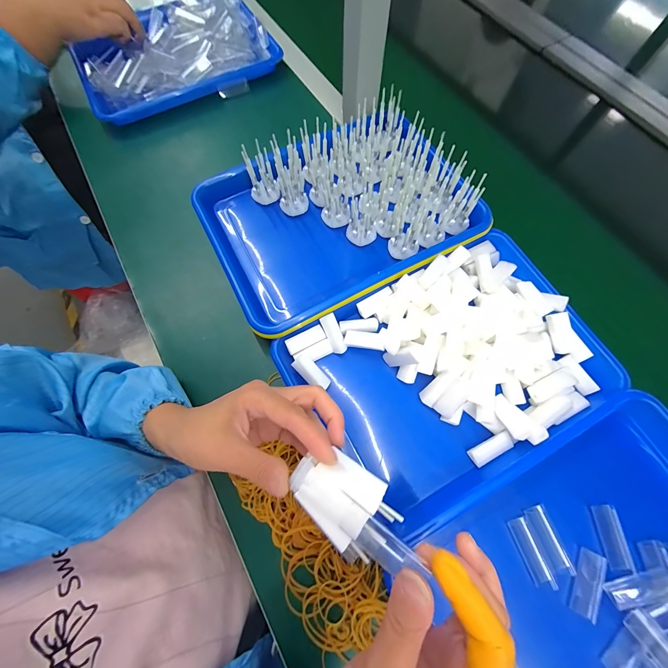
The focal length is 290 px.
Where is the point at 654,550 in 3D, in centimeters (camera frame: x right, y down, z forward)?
(30.4, 20.6, 27.6)

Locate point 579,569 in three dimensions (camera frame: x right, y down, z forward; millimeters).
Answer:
(232, 222, 275)

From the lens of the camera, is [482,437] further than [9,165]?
No

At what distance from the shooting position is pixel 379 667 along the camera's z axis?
0.144 m

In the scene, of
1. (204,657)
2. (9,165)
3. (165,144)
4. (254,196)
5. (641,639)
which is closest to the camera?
(204,657)

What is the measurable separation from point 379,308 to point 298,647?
35.2 cm

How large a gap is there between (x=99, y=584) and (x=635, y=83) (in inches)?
59.31

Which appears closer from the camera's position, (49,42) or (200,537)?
(200,537)

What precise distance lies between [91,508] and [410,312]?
0.316 m

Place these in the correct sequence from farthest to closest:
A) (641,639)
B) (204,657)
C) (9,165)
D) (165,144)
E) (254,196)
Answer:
(9,165)
(165,144)
(254,196)
(641,639)
(204,657)

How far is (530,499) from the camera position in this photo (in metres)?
0.294

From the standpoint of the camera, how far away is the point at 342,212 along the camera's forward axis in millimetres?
387

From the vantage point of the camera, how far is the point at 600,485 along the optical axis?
0.309 metres

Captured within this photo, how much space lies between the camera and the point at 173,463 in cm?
26.6

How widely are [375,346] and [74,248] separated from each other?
3.055 feet

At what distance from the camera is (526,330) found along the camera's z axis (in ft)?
1.072

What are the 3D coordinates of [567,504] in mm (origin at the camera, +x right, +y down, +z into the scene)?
(236, 172, 295)

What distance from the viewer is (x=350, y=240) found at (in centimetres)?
38.1

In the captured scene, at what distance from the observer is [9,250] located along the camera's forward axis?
2.516 feet

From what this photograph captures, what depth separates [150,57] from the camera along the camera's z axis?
0.472 meters

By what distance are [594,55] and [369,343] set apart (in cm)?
116.6

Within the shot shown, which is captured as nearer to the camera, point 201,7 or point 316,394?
point 316,394

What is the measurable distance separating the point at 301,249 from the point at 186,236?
0.184 metres
